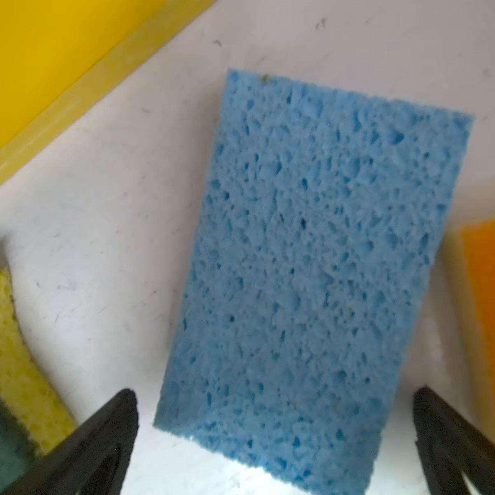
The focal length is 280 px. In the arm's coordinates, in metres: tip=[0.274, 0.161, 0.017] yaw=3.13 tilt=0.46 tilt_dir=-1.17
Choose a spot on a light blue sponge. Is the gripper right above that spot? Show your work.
Light blue sponge: pixel (309, 265)
Where the gripper would land: (276, 403)
Offset right in the picture ≈ 0.010 m
Offset up in the picture ≈ 0.044 m
Picture right, in the arm's axes = (cos(yaw), sin(yaw)) = (cos(3.13), sin(3.13)) = (-1.000, 0.012)
Picture up, in the arm's axes = (-sin(yaw), cos(yaw)) = (-0.012, -1.000)
Move = offset right · picture right + offset up · picture up = 0.010 · (-1.000, 0.012) + 0.044 · (-0.012, -1.000) = (-0.011, -0.044) m
Goal = tip + move = (0.274, 0.161) + (-0.011, -0.044) = (0.263, 0.117) m
Distance to move = √((-0.011)² + (-0.044)²) = 0.045 m
Lined up (within 0.02 m)? 0.045 ≥ 0.02, so no
